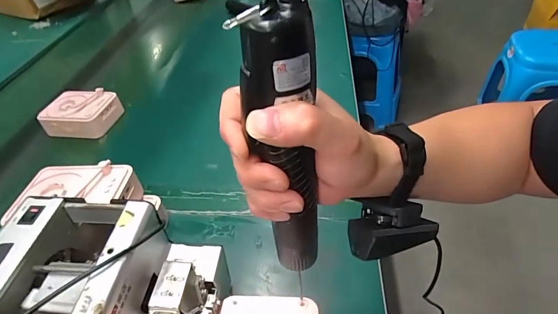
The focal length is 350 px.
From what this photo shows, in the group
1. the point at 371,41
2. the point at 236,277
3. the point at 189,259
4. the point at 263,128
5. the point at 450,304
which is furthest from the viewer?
the point at 371,41

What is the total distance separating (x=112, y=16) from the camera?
1.330 m

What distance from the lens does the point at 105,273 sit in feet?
0.880

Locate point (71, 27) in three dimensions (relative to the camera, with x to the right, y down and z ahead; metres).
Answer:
(-0.641, -0.401, 1.085)

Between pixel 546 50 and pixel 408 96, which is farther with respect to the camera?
pixel 408 96

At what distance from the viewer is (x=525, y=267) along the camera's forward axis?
45.76 inches

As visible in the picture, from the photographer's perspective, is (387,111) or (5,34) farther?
(387,111)

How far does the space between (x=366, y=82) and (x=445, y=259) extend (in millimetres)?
898

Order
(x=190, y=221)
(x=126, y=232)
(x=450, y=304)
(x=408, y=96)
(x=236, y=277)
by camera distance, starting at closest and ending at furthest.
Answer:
(x=126, y=232) < (x=236, y=277) < (x=190, y=221) < (x=450, y=304) < (x=408, y=96)

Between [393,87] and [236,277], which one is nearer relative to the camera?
[236,277]

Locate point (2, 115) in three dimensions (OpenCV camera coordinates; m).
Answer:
(-0.679, -0.101, 0.863)

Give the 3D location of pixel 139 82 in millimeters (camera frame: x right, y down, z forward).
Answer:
(-369, -197, 927)

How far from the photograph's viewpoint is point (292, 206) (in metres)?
0.224

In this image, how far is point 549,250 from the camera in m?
1.131

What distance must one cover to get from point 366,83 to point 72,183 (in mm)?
1537

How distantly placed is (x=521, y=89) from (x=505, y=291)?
0.723m

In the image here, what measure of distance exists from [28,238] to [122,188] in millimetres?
133

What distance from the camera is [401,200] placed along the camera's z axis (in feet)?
0.883

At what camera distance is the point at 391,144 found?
258 mm

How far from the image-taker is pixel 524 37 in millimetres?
1356

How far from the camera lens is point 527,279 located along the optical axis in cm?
115.6

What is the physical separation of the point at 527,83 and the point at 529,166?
3.950ft

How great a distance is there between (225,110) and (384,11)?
1404 millimetres
